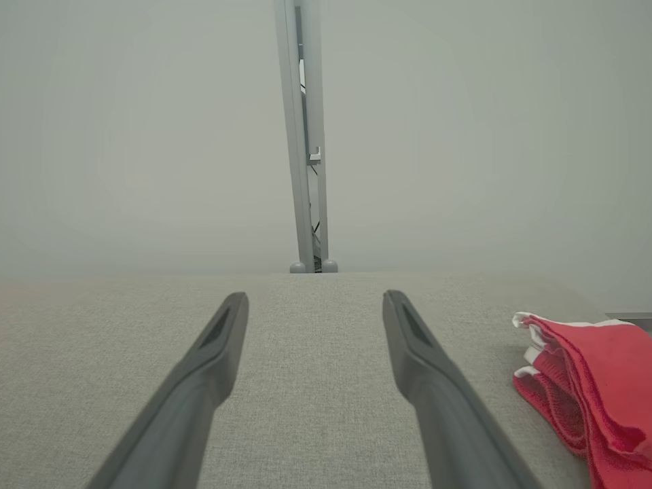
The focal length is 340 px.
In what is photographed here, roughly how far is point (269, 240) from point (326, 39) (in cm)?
40.9

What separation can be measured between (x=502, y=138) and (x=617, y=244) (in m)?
0.376

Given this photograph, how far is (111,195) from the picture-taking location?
0.730 meters

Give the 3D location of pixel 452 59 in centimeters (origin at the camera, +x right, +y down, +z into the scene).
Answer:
(22.4, -32.9, 62.8)

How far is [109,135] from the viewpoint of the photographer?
26.73 inches

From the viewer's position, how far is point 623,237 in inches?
29.55

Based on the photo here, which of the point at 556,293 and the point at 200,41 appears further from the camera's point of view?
the point at 200,41

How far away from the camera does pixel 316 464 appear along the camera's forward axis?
0.743 feet

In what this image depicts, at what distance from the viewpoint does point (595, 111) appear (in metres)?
0.652

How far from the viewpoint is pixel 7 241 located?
0.771m

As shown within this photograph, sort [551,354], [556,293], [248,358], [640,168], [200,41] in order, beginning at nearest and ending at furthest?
[551,354], [248,358], [556,293], [200,41], [640,168]

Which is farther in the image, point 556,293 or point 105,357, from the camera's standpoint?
point 556,293

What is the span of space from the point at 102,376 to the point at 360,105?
60.3 centimetres

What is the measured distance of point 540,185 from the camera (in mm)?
712

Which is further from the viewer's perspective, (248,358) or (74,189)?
(74,189)

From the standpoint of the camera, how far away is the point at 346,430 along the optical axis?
0.250m

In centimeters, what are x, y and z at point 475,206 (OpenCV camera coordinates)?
(31.8, -7.9, 73.7)

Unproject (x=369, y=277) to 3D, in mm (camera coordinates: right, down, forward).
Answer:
(61, 48, 486)

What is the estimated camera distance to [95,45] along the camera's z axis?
61.6cm

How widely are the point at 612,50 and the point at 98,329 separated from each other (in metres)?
0.917

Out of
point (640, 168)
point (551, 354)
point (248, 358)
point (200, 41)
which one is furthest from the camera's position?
point (640, 168)

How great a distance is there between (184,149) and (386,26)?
0.444 meters

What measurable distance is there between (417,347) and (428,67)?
2.201 feet
